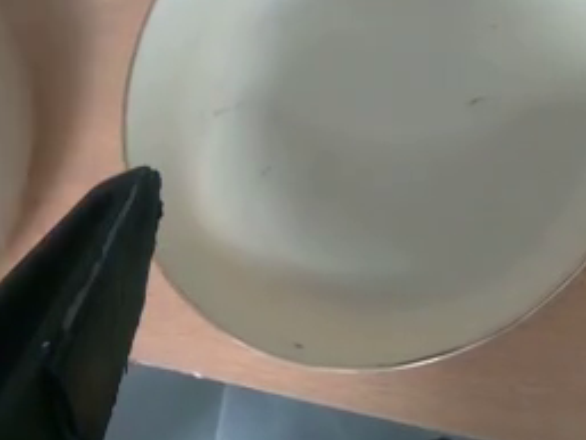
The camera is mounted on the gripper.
| true distance the surface at x=220, y=46 to the surface at x=176, y=33 | 1.4 centimeters |
| the surface at x=365, y=3 z distance from camera | 22.2 centimeters |
| range to the surface at x=176, y=33 | 22.6 centimeters |
| camera-to-surface at x=434, y=28 distance | 21.3 centimeters |
| camera depth of the surface at x=438, y=26 | 21.2 centimeters |
| depth at the surface at x=220, y=46 | 23.3 centimeters |
| the surface at x=185, y=133 depth from viewpoint | 23.0 centimeters |
